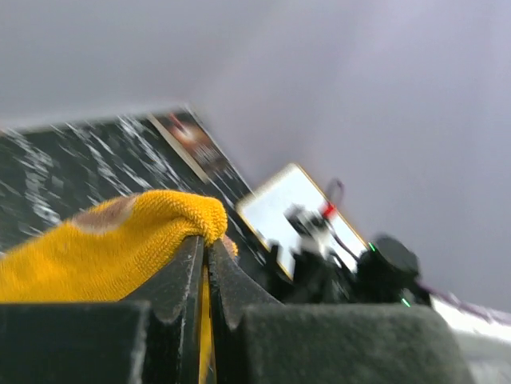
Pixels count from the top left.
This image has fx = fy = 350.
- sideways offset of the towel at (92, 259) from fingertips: left by 51 mm
